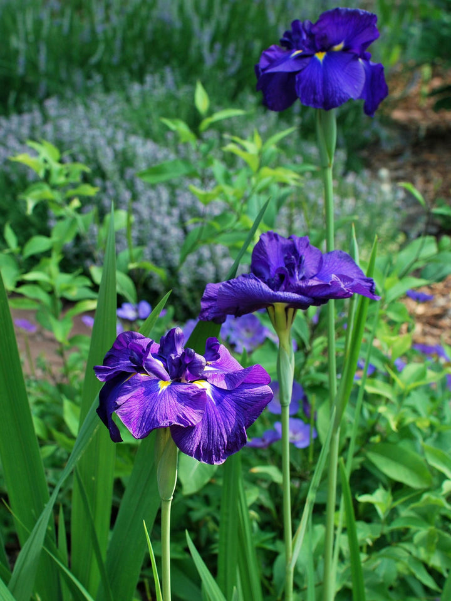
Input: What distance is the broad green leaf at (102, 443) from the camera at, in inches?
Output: 34.4 in
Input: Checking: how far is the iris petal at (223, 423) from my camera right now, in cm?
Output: 64.7 cm
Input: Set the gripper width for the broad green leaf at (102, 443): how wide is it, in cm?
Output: 3.1 cm
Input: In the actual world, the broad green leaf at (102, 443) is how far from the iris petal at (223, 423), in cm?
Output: 26.0 cm
